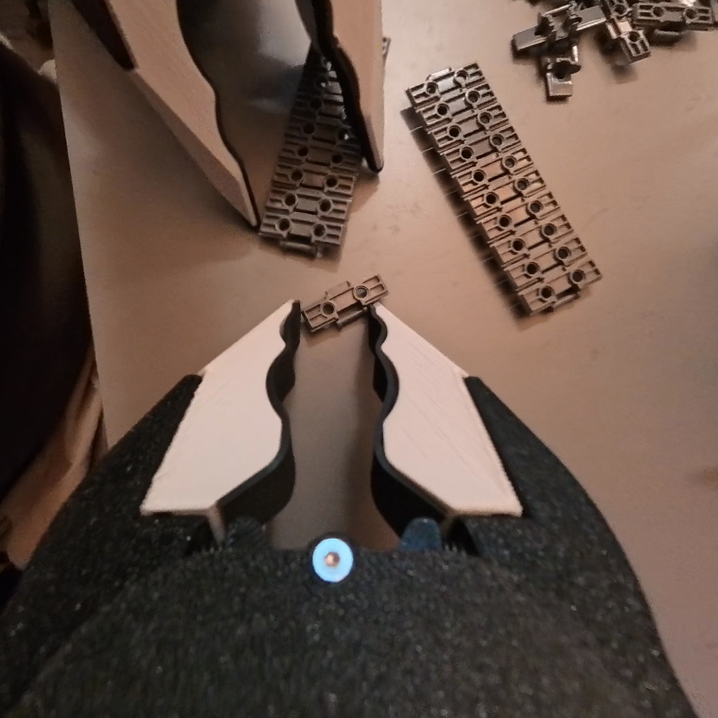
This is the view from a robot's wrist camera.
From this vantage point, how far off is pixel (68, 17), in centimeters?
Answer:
16
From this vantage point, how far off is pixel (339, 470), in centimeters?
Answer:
15
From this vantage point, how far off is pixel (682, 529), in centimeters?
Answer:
16
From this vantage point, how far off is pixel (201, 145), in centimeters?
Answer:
12
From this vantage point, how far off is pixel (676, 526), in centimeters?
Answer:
16
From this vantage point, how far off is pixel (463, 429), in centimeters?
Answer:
8
